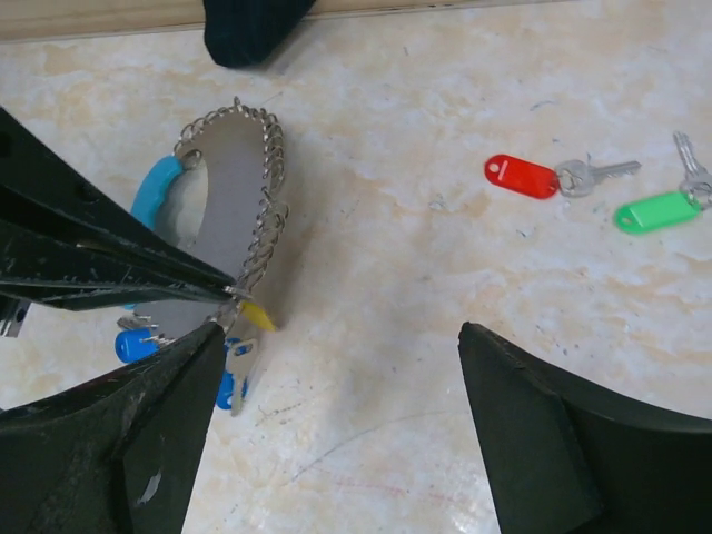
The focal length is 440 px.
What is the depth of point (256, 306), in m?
0.253
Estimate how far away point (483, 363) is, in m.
0.129
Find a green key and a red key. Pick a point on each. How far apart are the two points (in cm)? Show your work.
Green key: at (665, 210), depth ~ 26.5 cm
Red key: at (523, 177), depth ~ 28.5 cm
Gap in the image plane ~ 8.4 cm
Depth gap = 28.5 - 26.5 = 2.0 cm
Distance = sqrt(gap in the image plane**2 + depth gap**2) = sqrt(8.4**2 + 2.0**2) = 8.6 cm
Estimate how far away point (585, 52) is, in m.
0.298
